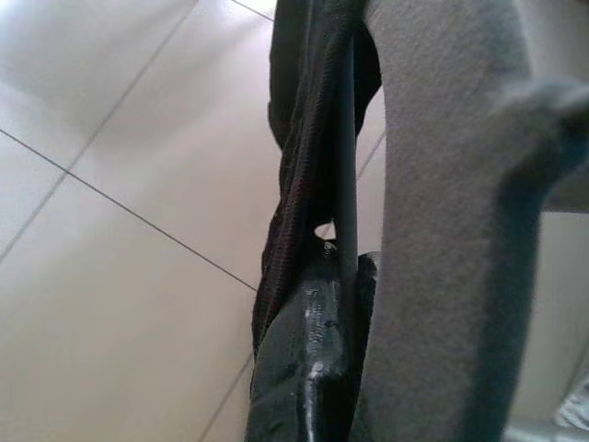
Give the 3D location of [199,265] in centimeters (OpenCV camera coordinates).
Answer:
(-19.4, 9.1, 76.1)

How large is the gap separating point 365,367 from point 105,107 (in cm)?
92.1

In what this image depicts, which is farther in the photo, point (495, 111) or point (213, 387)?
point (213, 387)

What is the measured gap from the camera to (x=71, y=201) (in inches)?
30.87

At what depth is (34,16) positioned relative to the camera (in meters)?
0.867

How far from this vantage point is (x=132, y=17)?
2.837 ft

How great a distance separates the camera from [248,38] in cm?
86.3

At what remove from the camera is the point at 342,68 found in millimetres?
83

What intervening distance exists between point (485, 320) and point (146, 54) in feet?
3.136

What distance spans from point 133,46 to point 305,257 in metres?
0.948

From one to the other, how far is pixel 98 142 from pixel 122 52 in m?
0.221

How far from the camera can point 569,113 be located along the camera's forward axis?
60 millimetres

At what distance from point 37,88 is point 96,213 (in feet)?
1.079

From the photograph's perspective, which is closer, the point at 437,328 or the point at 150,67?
the point at 437,328

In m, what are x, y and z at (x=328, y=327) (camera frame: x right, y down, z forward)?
(0.006, 0.018, 0.065)

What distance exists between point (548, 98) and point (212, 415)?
2.603 ft

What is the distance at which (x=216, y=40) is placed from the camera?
86.0 cm

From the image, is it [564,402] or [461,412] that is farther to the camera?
[564,402]

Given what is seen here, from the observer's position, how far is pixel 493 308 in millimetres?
66

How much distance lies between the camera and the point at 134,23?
33.95 inches

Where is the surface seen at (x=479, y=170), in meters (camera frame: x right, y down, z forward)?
(0.035, -0.009, 0.069)
